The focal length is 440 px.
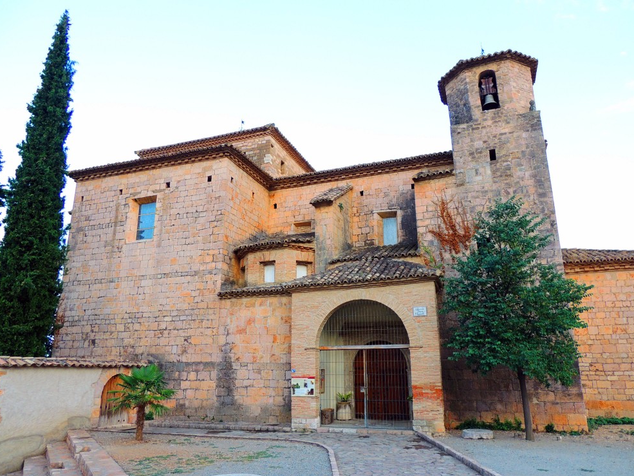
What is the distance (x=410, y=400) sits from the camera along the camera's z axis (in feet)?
42.9

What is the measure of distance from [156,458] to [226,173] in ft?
32.5

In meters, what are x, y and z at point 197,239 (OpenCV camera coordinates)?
(-4.23, 0.05, 15.56)

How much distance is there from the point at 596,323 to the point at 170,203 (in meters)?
15.3

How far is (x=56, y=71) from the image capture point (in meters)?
15.5

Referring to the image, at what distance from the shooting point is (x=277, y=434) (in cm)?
1141

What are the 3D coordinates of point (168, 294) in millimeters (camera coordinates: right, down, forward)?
(-5186, 1976, 15297)

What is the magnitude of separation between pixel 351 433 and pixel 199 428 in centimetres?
463

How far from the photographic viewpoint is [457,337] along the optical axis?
10.9 meters

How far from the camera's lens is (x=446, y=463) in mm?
7913

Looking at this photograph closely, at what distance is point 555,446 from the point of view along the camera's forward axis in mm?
9904

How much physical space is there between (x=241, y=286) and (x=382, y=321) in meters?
5.18

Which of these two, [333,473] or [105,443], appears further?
[105,443]

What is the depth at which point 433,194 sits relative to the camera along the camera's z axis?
1481 cm

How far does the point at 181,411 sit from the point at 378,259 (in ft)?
25.8

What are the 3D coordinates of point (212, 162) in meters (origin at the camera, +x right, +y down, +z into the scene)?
(-3.88, -2.79, 16.21)

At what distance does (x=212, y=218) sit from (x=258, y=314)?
3916mm

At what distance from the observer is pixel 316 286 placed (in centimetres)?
1235

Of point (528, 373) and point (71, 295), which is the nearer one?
point (528, 373)

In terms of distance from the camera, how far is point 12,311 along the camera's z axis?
43.1 ft

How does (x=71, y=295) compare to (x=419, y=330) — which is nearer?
(x=419, y=330)

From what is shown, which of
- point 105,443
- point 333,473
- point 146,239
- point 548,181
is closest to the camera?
point 333,473

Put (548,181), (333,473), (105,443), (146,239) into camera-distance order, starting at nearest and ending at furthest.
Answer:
(333,473)
(105,443)
(548,181)
(146,239)
